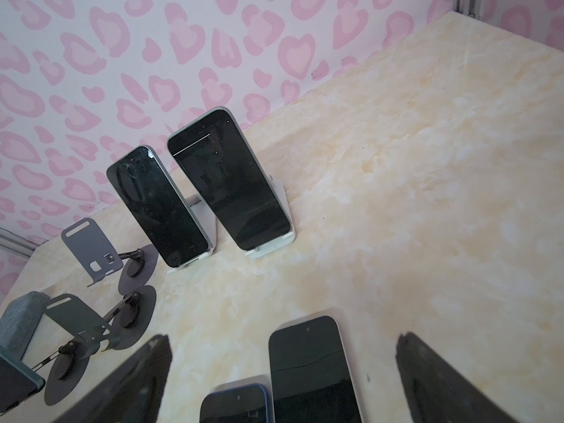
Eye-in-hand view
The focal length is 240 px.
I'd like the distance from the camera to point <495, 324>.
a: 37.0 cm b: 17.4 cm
b
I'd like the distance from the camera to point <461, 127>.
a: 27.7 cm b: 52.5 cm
a
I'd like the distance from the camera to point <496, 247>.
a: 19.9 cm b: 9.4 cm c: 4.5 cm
a
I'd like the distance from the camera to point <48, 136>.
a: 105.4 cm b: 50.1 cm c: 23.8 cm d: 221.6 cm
b
